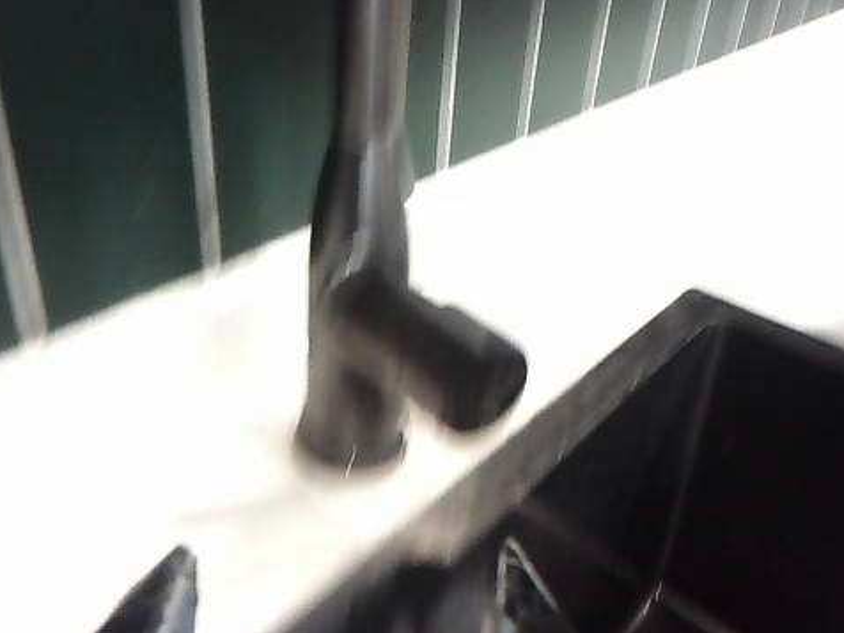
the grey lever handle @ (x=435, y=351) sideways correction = right: 1 cm
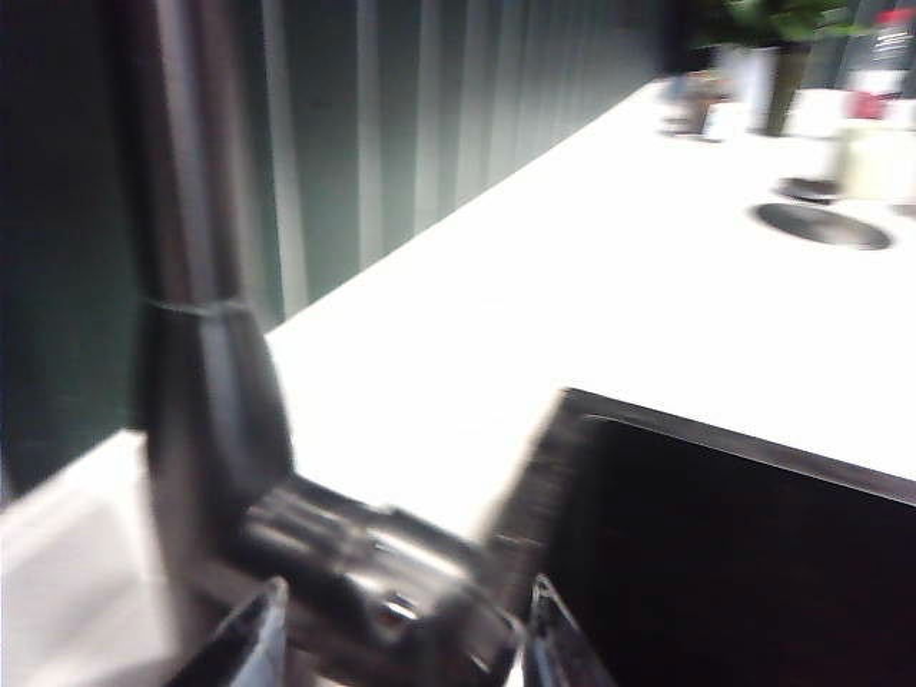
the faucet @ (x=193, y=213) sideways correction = left: 5 cm
